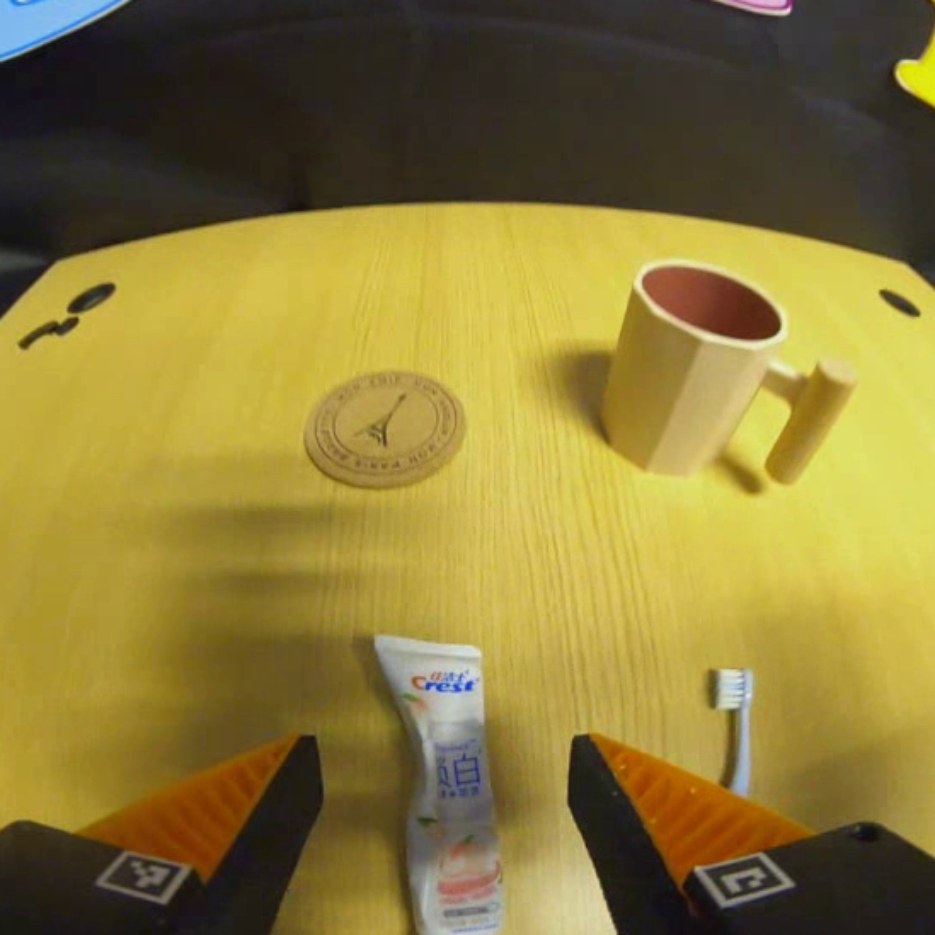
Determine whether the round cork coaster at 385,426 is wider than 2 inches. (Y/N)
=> Y
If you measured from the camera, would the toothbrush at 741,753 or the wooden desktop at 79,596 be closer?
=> The toothbrush is in front.
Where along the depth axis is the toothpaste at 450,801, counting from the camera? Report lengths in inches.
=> About 6.8 inches from the camera.
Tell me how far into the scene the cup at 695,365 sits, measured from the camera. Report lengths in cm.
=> About 22.4 centimeters from the camera.
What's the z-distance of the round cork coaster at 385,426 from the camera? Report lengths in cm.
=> Approximately 30.7 centimeters.
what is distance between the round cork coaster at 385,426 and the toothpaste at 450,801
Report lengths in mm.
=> Around 223 millimeters.
